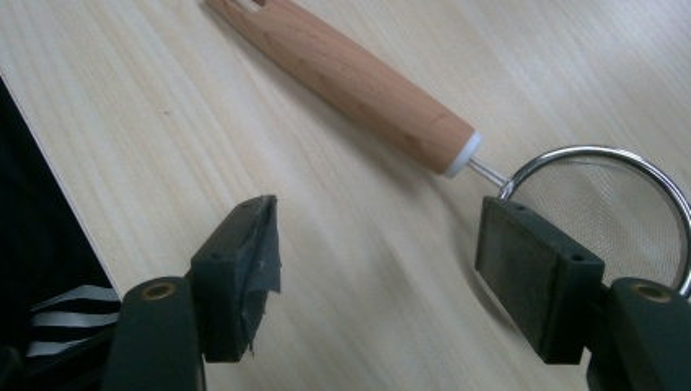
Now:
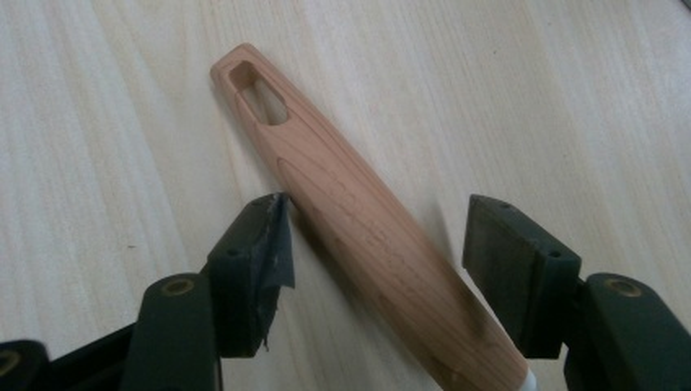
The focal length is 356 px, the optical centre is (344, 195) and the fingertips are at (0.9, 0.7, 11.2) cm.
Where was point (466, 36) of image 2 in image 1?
out of view
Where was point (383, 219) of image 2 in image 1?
[350, 52]
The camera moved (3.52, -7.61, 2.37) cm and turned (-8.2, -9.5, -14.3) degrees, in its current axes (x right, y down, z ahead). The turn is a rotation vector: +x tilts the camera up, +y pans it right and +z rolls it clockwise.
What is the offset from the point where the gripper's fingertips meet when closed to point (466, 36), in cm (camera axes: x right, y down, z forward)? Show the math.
In image 1: out of view, so can't triangulate
Depth by eye ≈ 12.5 cm
Right of the camera = (x - centre x) * depth / focal length = (466 - 344) * 12.5 / 356 = 4.3 cm
Down from the camera = (y - centre y) * depth / focal length = (36 - 195) * 12.5 / 356 = -5.6 cm
From the fingertips = (right, down, depth) - fingertips = (4.3, -5.6, 12.5) - (0.9, 0.7, 11.2) = (3.4, -6.3, 1.3) cm
Between the fingers? no
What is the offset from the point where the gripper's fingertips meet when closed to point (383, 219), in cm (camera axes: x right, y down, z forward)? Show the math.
In image 1: (350, 52)
Lens distortion: small
Corrected for the turn = (350, 52) rotated by (8.2, 9.5, 14.3) degrees = (458, -1)
Parallax in y = -1 - 219 = -220 px
Pixels from centre = -1 - 195 = -196 px
Depth = (focal length * move down - pixels from centre * move ahead) / parallax = (356 * (-7.61) - (-196) * 2.37) / (-220) = (-2709.16 - (-464.52)) / (-220) = -2244.64 / (-220) = 10.2 cm
Right of the camera = (x - centre x) * depth / focal length = (383 - 344) * 10.2 / 356 = 1.1 cm
Down from the camera = (y - centre y) * depth / focal length = (219 - 195) * 10.2 / 356 = 0.7 cm
From the fingertips = (right, down, depth) - fingertips = (1.1, 0.7, 10.2) - (0.9, 0.7, 11.2) = (0.2, 0.0, -1.0) cm
Between the fingers? yes
